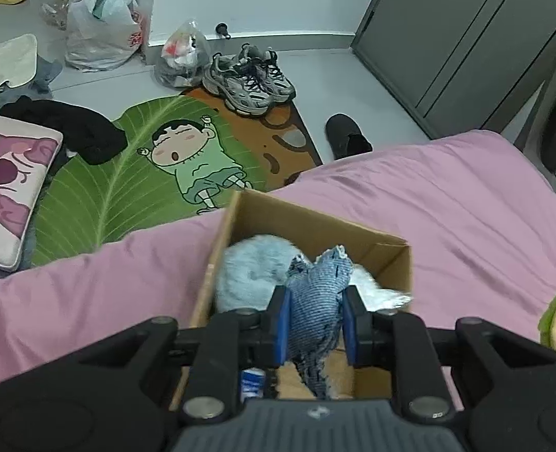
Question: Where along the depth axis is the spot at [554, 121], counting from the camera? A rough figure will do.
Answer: 634 millimeters

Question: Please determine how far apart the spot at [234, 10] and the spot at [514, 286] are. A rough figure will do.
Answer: 1159 millimeters

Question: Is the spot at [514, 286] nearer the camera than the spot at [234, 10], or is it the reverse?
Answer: the spot at [514, 286]

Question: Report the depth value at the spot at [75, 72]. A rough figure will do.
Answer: 1029 millimeters

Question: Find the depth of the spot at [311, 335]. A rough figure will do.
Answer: 132 millimeters

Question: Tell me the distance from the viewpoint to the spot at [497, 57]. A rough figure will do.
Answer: 992 millimeters

